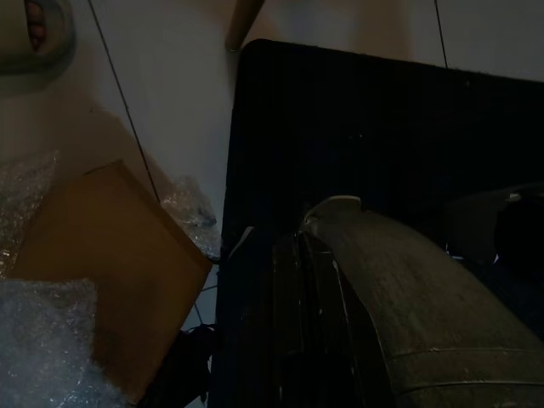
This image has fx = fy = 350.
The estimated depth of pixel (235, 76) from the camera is 62.3 cm.
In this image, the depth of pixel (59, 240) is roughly 39.6 cm.
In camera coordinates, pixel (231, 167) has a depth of 64.4 cm.
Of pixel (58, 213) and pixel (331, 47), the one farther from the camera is pixel (331, 47).
